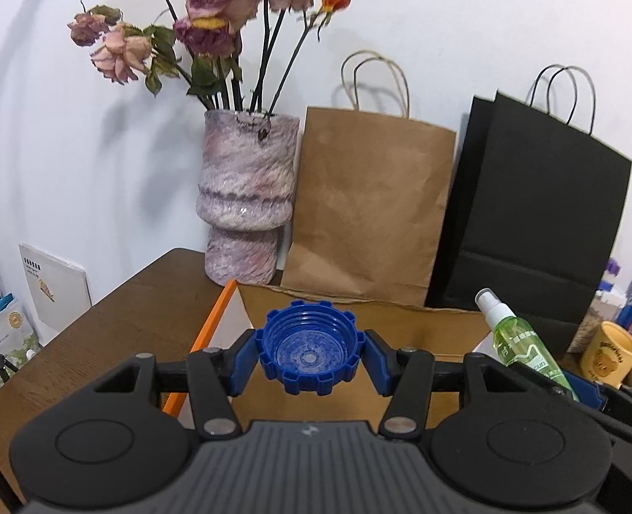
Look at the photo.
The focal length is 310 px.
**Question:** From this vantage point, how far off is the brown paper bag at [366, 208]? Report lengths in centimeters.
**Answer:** 39.1 cm

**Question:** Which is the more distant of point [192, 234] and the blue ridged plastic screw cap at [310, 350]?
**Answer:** point [192, 234]

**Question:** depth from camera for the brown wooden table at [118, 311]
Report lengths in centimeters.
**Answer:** 32.8 cm

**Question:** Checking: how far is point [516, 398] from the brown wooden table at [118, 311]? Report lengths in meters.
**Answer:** 0.403 m

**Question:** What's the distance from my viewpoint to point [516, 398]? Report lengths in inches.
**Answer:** 2.4 in

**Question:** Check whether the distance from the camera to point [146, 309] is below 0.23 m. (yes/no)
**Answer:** no

